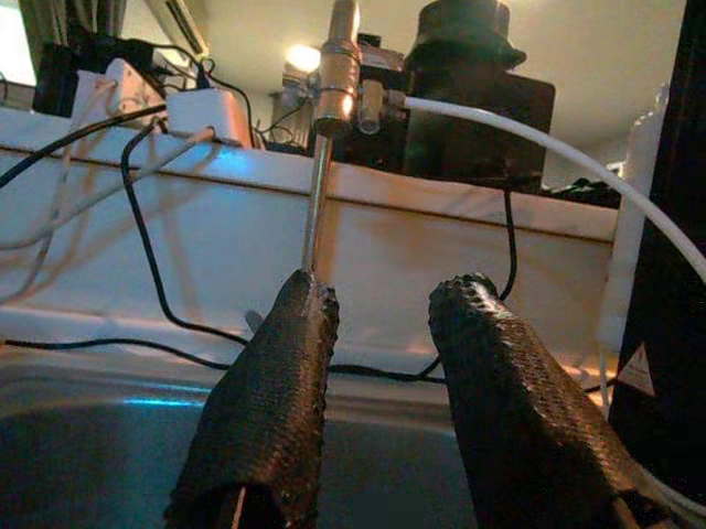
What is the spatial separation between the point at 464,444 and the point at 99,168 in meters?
0.488

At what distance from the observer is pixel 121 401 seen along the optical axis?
38.9cm

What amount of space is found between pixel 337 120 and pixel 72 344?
0.393m

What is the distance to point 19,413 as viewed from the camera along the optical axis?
0.349m

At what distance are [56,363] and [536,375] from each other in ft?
1.584

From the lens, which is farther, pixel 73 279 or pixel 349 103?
pixel 73 279

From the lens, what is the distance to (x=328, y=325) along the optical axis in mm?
86

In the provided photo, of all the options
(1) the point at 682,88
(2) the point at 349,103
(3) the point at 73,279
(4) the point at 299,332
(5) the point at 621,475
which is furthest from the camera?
(3) the point at 73,279

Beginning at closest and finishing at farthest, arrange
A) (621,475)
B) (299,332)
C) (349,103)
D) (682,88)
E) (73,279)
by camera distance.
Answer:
(621,475) → (299,332) → (349,103) → (682,88) → (73,279)

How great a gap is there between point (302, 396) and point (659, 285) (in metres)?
0.414

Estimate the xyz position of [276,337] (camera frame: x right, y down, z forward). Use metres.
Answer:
(-0.012, 0.013, 0.075)

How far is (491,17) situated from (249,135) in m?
0.396

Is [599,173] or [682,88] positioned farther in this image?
[682,88]

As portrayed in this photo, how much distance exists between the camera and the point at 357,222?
1.608 ft

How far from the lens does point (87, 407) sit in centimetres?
37.8

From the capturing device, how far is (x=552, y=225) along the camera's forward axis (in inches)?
19.28

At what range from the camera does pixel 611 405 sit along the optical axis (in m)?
0.403

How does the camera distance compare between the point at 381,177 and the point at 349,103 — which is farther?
the point at 381,177

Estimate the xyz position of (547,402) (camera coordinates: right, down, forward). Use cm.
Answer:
(2.8, 2.0, 6.2)

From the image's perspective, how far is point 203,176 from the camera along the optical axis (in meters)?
0.459

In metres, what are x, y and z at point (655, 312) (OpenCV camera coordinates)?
(0.262, 0.044, 0.376)

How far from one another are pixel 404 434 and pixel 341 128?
0.286 m

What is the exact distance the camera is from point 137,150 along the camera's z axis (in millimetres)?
445
